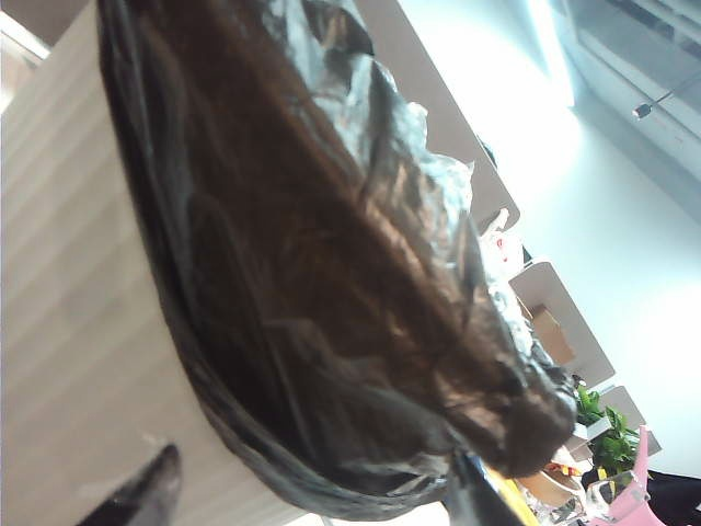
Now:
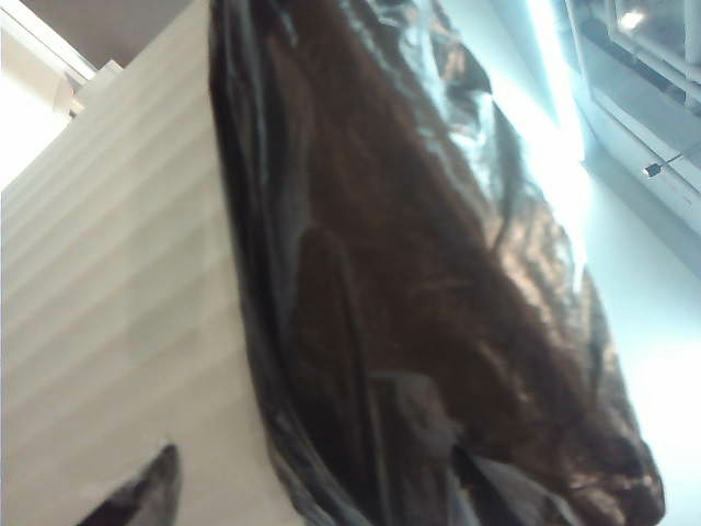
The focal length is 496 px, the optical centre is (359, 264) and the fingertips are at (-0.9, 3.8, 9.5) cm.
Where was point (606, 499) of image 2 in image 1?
[485, 415]
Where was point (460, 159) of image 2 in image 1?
[324, 121]
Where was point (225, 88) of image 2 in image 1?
[113, 70]
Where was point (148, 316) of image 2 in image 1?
[77, 288]
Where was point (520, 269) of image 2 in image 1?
[385, 217]
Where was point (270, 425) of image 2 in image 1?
[192, 377]
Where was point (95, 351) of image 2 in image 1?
[38, 324]
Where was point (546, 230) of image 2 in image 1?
[411, 181]
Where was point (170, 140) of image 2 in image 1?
[81, 123]
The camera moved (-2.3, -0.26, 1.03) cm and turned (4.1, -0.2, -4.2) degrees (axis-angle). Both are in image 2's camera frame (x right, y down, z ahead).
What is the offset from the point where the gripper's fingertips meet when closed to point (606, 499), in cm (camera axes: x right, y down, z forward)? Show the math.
In image 1: (485, 415)
Lens distortion: small
With the camera's turn undone = (485, 415) rotated by (-4.1, 0.2, 4.2) degrees = (477, 464)
Shift in x = 477 - 606 = -129 px
Pixels from centre = 477 - 359 = 118 px
Depth = (focal length * move right - pixels from centre * move ahead) / shift = (496 * (-2.3) - 118 * 1.03) / (-129) = (-1140.8 - 121.54) / (-129) = -1262.34 / (-129) = 9.8 cm
Right of the camera = (x - centre x) * depth / focal length = (606 - 359) * 9.8 / 496 = 4.9 cm
Down from the camera = (y - centre y) * depth / focal length = (499 - 264) * 9.8 / 496 = 4.6 cm
From the fingertips = (right, down, depth) - fingertips = (4.9, 4.6, 9.8) - (-0.9, 3.8, 9.5) = (5.8, 0.8, 0.3) cm
If I closed now, would that point be between the fingertips? no
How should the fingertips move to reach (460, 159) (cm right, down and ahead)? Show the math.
In image 1: (324, 121)
Lens distortion: small
With the camera's turn undone = (324, 121) rotated by (-4.1, 0.2, 4.2) degrees = (335, 157)
Shift in x = 335 - 460 = -125 px
Pixels from centre = 335 - 359 = -24 px
Depth = (focal length * move right - pixels from centre * move ahead) / shift = (496 * (-2.3) - (-24) * 1.03) / (-125) = (-1140.8 - (-24.72)) / (-125) = -1116.08 / (-125) = 8.9 cm
Right of the camera = (x - centre x) * depth / focal length = (460 - 359) * 8.9 / 496 = 1.8 cm
Down from the camera = (y - centre y) * depth / focal length = (159 - 264) * 8.9 / 496 = -1.9 cm
From the fingertips = (right, down, depth) - fingertips = (1.8, -1.9, 8.9) - (-0.9, 3.8, 9.5) = (2.7, -5.7, -0.6) cm
If I closed now, would that point be between the fingertips? no
